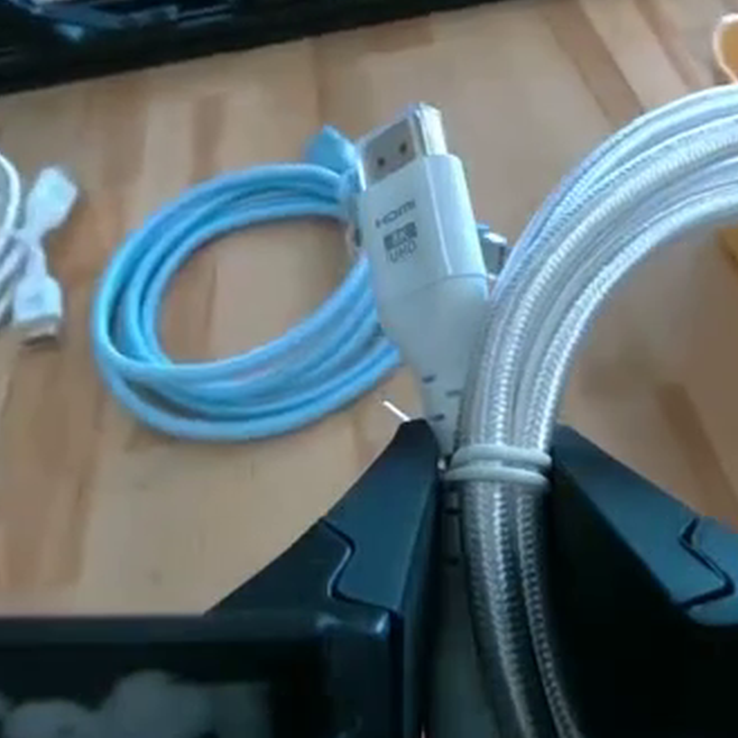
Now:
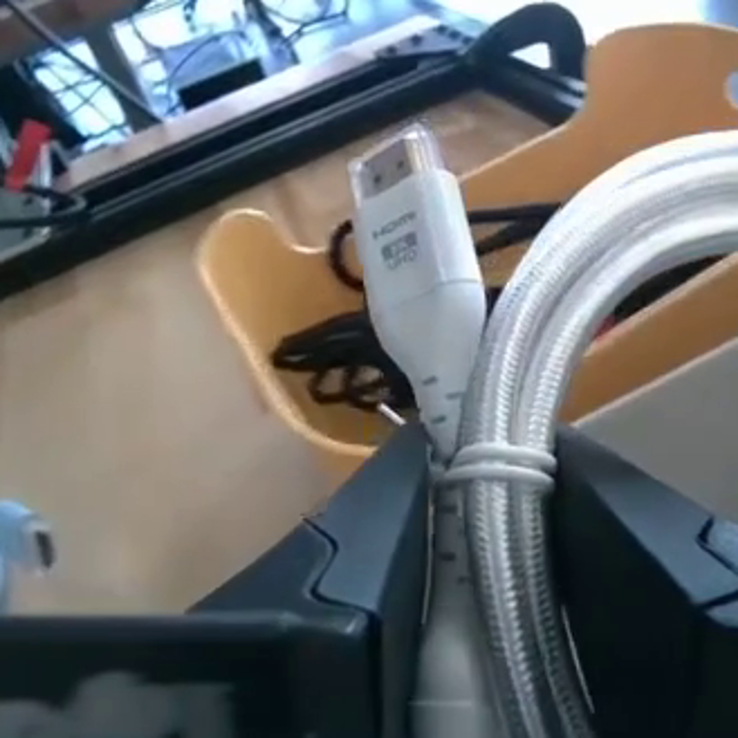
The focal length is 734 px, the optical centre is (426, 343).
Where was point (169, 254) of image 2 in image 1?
[529, 26]
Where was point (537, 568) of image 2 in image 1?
moved
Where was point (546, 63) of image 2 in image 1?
out of view
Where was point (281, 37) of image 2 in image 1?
out of view
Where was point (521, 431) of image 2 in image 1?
moved
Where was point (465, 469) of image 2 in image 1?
moved
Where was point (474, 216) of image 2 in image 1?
out of view
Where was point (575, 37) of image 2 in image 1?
out of view
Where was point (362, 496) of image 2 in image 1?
on the gripper
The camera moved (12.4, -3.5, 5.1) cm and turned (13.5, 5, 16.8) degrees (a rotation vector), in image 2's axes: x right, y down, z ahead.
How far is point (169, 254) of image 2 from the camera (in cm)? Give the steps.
Same point in image 1: (529, 26)
Lens distortion: small
With the camera's turn undone = (529, 26) rotated by (-13.5, -5, -16.8) degrees = (395, 208)
Parallax in x = 395 - 169 = 226 px
Pixels from centre = 395 - 426 = -31 px
Depth = (focal length * move right - pixels from centre * move ahead) / parallax = (734 * 12.4 - (-31) * 5.1) / 226 = (9101.6 - (-158.1)) / 226 = 9259.7 / 226 = 41.0 cm
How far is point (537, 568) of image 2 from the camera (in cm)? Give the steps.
Same point in image 1: it moved, so can't triangulate
Estimated depth ≈ 9.1 cm
